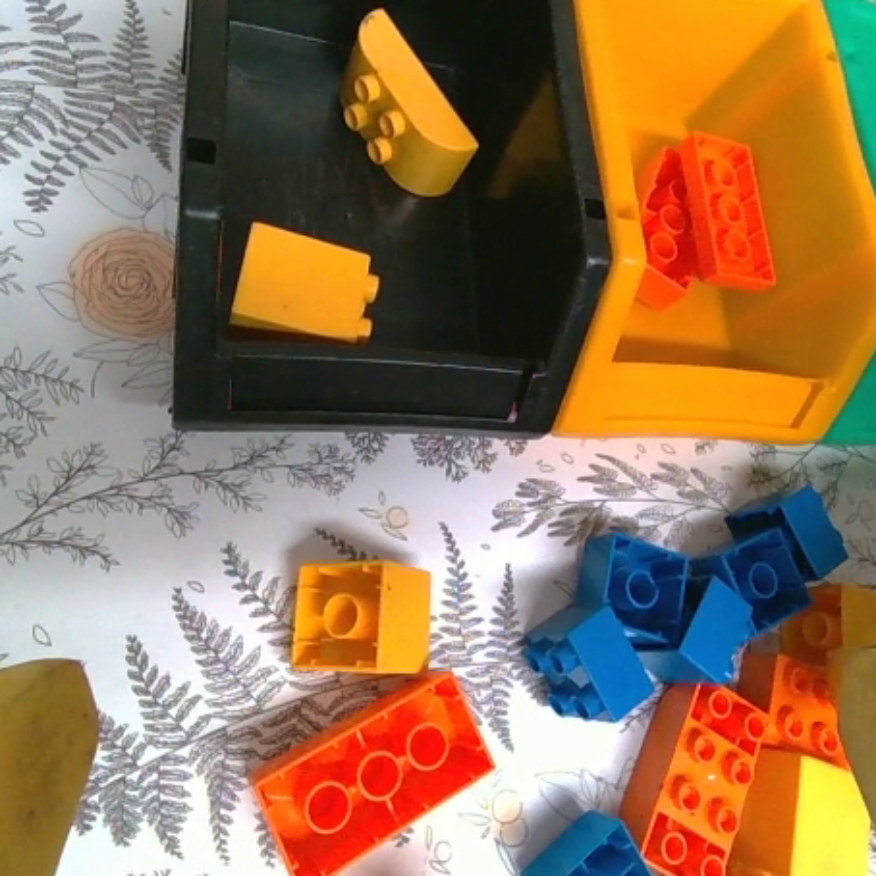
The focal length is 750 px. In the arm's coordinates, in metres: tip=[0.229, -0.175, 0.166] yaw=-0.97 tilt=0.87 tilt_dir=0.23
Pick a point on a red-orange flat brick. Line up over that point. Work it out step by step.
Red-orange flat brick: at (375, 784)
Going straight down, the gripper lands at: (269, 685)
Error right in the picture ≈ 0.028 m
Error up in the picture ≈ -0.026 m
Picture right, in the arm's axes = (cos(yaw), sin(yaw)) = (cos(-0.97), sin(-0.97)) = (0.565, -0.825)
Picture up, in the arm's axes = (-sin(yaw), cos(yaw)) = (0.825, 0.565)
Move = error right * picture right + error up * picture up = 0.028 * (0.565, -0.825) + (-0.026) * (0.825, 0.565) = (-0.006, -0.038) m
Goal = tip + move = (0.229, -0.175) + (-0.006, -0.038) = (0.223, -0.213) m
Distance to move = sqrt((-0.006)^2 + (-0.038)^2) = 0.038 m
Already lined up (within 0.02 m)? 0.038 >= 0.02, so no
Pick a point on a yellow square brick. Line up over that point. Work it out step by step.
Yellow square brick: at (357, 616)
Going straight down, the gripper lands at: (269, 685)
Error right in the picture ≈ 0.020 m
Error up in the picture ≈ 0.019 m
Picture right, in the arm's axes = (cos(yaw), sin(yaw)) = (cos(-0.97), sin(-0.97)) = (0.565, -0.825)
Picture up, in the arm's axes = (-sin(yaw), cos(yaw)) = (0.825, 0.565)
Move = error right * picture right + error up * picture up = 0.020 * (0.565, -0.825) + 0.019 * (0.825, 0.565) = (0.027, -0.006) m
Goal = tip + move = (0.229, -0.175) + (0.027, -0.006) = (0.256, -0.181) m
Distance to move = sqrt(0.027^2 + (-0.006)^2) = 0.028 m
Already lined up (within 0.02 m)? 0.028 >= 0.02, so no
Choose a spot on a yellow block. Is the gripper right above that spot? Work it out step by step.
Yellow block: at (300, 282)
Going straight down, the gripper lands at: (269, 685)
Error right in the picture ≈ -0.005 m (measured in the arm's xy plane; from this camera angle, the point appears right of the landing spot)
Error up in the picture ≈ 0.117 m
Picture right, in the arm's axes = (cos(yaw), sin(yaw)) = (cos(-0.97), sin(-0.97)) = (0.565, -0.825)
Picture up, in the arm's axes = (-sin(yaw), cos(yaw)) = (0.825, 0.565)
Move = error right * picture right + error up * picture up = -0.005 * (0.565, -0.825) + 0.117 * (0.825, 0.565) = (0.094, 0.070) m
Goal = tip + move = (0.229, -0.175) + (0.094, 0.070) = (0.323, -0.105) m
Distance to move = sqrt(0.094^2 + 0.070^2) = 0.117 m
Lined up (within 0.02 m)? 0.117 >= 0.02, so no
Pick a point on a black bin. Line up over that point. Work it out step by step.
Black bin: at (215, 182)
Going straight down, the gripper lands at: (269, 685)
Error right in the picture ≈ -0.033 m
Error up in the picture ≈ 0.116 m
Picture right, in the arm's axes = (cos(yaw), sin(yaw)) = (cos(-0.97), sin(-0.97)) = (0.565, -0.825)
Picture up, in the arm's axes = (-sin(yaw), cos(yaw)) = (0.825, 0.565)
Move = error right * picture right + error up * picture up = -0.033 * (0.565, -0.825) + 0.116 * (0.825, 0.565) = (0.077, 0.093) m
Goal = tip + move = (0.229, -0.175) + (0.077, 0.093) = (0.306, -0.082) m
Distance to move = sqrt(0.077^2 + 0.093^2) = 0.121 m
Already lined up (within 0.02 m)? 0.121 >= 0.02, so no
